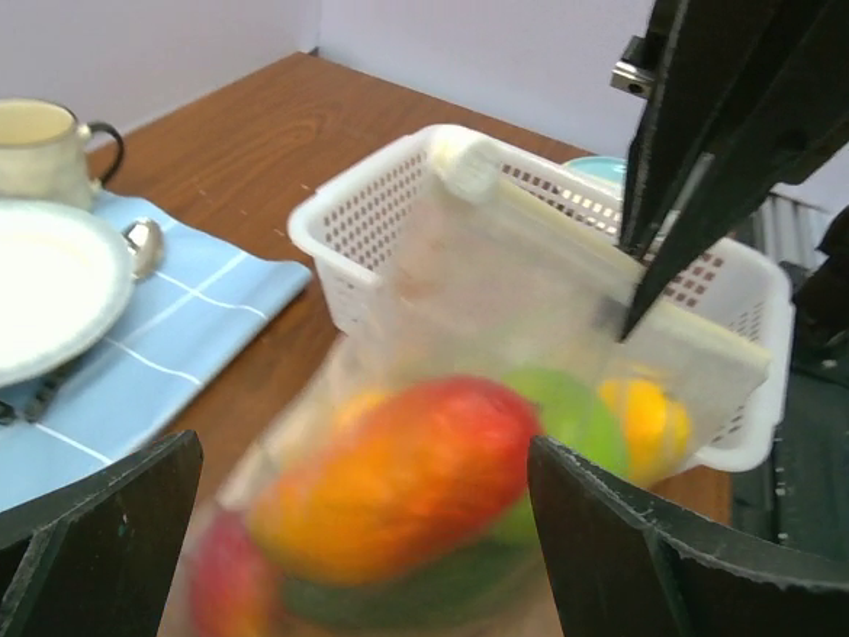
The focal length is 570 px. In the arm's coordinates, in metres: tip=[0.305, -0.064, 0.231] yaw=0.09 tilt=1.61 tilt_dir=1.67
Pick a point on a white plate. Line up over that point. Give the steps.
White plate: pixel (25, 279)
Where the gripper would land: (350, 549)
Gap right in the picture ≈ -0.265 m
Gap up in the picture ≈ 0.267 m
Picture right, in the arm's axes = (cos(yaw), sin(yaw)) = (cos(0.09), sin(0.09)) = (0.996, 0.090)
Picture up, in the arm's axes = (-sin(yaw), cos(yaw)) = (-0.090, 0.996)
Move = gap right · picture right + gap up · picture up = -0.265 · (0.996, 0.090) + 0.267 · (-0.090, 0.996) = (-0.288, 0.242) m
Goal = tip + move = (0.305, -0.064) + (-0.288, 0.242) = (0.017, 0.178) m
Length of the move = √((-0.288)² + 0.242²) = 0.376 m
Lined up to begin with (within 0.02 m)? 0.376 ≥ 0.02, so no
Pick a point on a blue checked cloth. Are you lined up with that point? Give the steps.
Blue checked cloth: pixel (192, 315)
Where the gripper would land: (350, 549)
Gap right in the picture ≈ -0.137 m
Gap up in the picture ≈ 0.263 m
Picture right, in the arm's axes = (cos(yaw), sin(yaw)) = (cos(0.09), sin(0.09)) = (0.996, 0.090)
Picture up, in the arm's axes = (-sin(yaw), cos(yaw)) = (-0.090, 0.996)
Move = gap right · picture right + gap up · picture up = -0.137 · (0.996, 0.090) + 0.263 · (-0.090, 0.996) = (-0.160, 0.250) m
Goal = tip + move = (0.305, -0.064) + (-0.160, 0.250) = (0.145, 0.186) m
Length of the move = √((-0.160)² + 0.250²) = 0.297 m
Lined up (within 0.02 m)? 0.297 ≥ 0.02, so no
